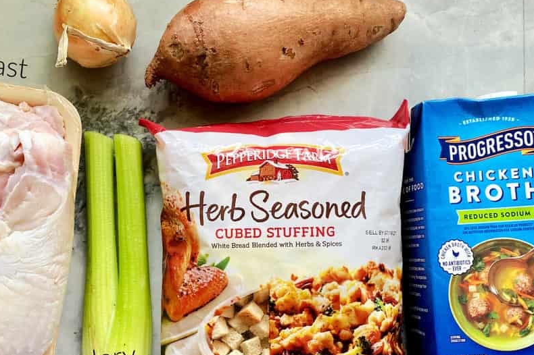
Query: What depth does the camera see the bag of stuffing seen at (283, 295) at? Give it in centimetres. Round it.
Result: 57
Query: At what distance from the camera does the onion seen at (92, 25) appear? Give it in centimetres. Round it.
Result: 60
Query: What's the depth to the spot at pixel (495, 127)? Give it in centimetres. Round it.
Result: 57
